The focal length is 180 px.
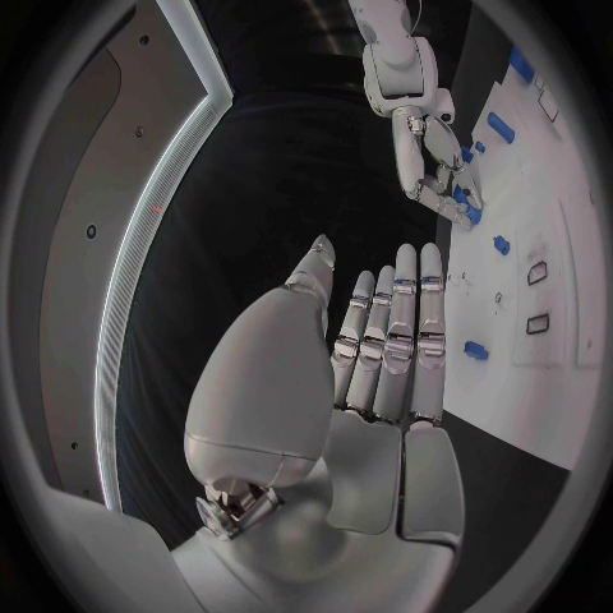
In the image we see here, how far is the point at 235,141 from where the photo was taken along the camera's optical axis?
867mm

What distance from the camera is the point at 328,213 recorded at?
0.71 meters

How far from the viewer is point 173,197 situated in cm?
90.3

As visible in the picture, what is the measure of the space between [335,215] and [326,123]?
52.1 cm

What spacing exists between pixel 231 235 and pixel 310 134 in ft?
2.02

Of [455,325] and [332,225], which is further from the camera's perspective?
[332,225]

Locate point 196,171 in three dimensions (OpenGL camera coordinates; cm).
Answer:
(-76.6, 73.1, -89.5)

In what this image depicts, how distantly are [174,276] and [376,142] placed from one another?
1.23 metres

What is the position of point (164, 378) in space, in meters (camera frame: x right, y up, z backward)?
(-0.770, -0.307, -0.702)

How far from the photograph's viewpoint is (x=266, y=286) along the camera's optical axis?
701mm

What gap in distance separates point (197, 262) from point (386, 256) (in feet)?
2.93

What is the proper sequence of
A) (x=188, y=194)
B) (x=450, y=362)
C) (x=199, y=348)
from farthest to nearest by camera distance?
(x=188, y=194), (x=199, y=348), (x=450, y=362)

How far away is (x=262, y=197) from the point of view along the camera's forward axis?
768mm

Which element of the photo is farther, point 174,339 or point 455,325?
point 174,339

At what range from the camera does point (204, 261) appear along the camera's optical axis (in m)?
0.77

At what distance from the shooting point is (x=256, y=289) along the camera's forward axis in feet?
2.32

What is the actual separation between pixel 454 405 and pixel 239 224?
0.90m

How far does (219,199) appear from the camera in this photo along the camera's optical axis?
813mm

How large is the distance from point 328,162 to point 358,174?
0.15 metres

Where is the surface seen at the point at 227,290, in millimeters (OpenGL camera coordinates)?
(-362, 57, -724)

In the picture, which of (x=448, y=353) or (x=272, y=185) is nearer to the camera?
(x=448, y=353)

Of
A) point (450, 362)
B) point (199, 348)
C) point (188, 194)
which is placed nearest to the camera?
point (450, 362)

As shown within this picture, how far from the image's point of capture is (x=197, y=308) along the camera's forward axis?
731 mm
